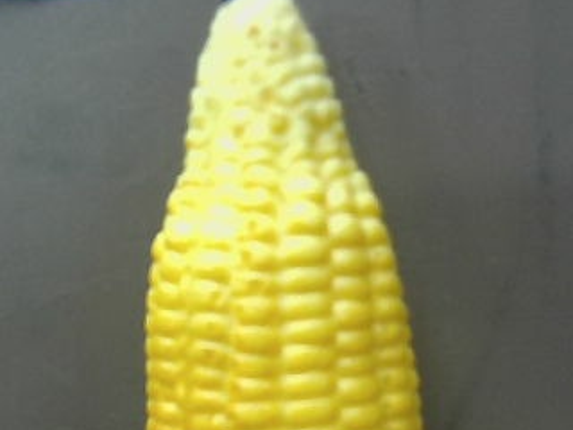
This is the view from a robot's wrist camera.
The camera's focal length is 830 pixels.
Prompt: What is the direct line distance between the spot at (289, 301) and the spot at (513, 393)? Give it in meters.
Response: 0.06m

Prompt: What is the depth value of the spot at (400, 54)? Give it in meters.
Response: 0.15m

Prompt: Estimate how far from the lens the spot at (210, 285) is. Give it in meters.
Response: 0.12m

Prompt: Let me know the depth of the spot at (106, 411). Give it in meters.
Response: 0.16m

Prompt: Distance from camera: which is greater, the spot at (520, 334) or the spot at (289, 301)?
Response: the spot at (520, 334)

Prompt: Quick one: depth of the spot at (513, 393)? Give it in meters.
Response: 0.16m

